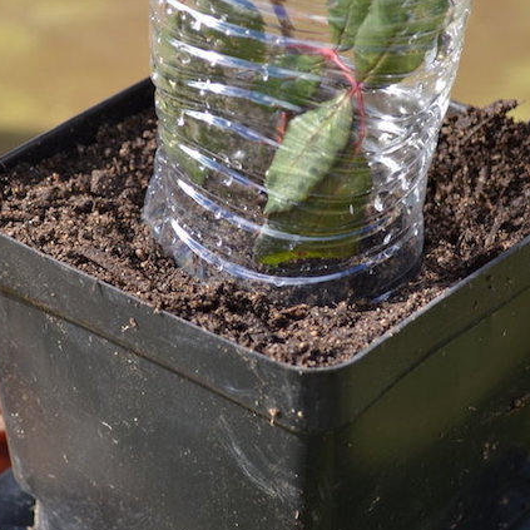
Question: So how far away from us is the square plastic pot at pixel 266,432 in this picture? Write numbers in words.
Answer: Sixty-one centimetres

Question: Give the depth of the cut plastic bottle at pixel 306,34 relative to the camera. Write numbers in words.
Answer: Sixty-four centimetres

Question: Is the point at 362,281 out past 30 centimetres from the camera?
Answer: Yes

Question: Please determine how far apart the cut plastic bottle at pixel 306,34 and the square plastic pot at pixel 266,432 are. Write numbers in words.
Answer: Eleven centimetres

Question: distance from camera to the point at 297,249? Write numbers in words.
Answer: Sixty-five centimetres

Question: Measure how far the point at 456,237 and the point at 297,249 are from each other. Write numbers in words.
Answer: Five centimetres

